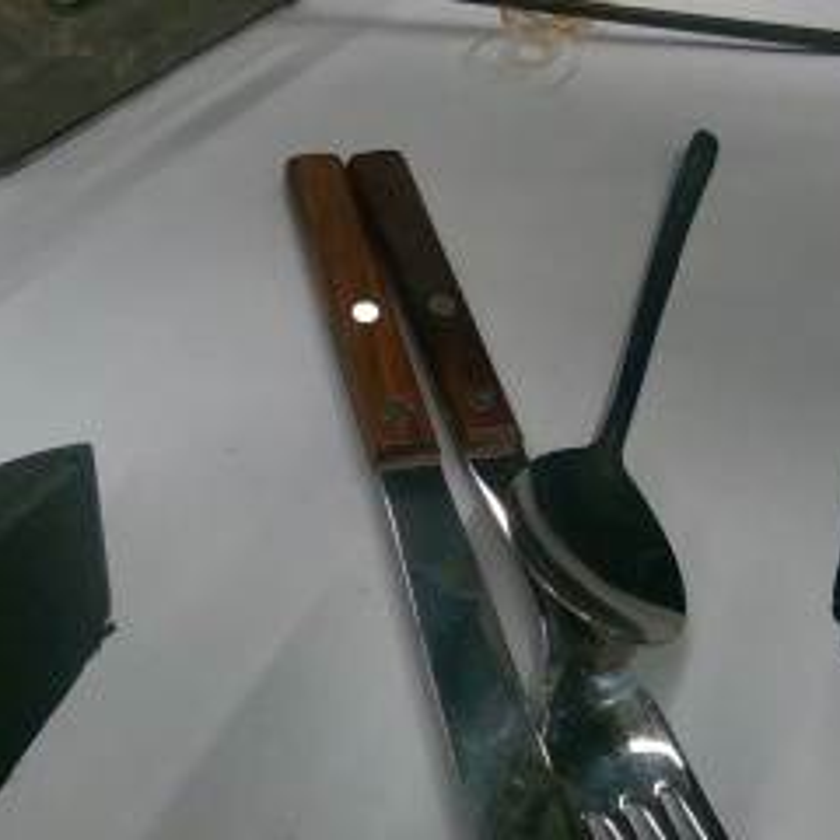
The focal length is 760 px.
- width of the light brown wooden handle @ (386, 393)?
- 1.3 centimetres
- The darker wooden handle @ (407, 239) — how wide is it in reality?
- 1.3 centimetres
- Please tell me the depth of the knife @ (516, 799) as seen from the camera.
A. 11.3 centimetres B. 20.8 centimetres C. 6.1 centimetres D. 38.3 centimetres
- A
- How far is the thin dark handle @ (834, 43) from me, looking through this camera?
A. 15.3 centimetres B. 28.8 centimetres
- B
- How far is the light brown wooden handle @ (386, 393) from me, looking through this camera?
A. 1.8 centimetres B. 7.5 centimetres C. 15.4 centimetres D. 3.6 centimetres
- C
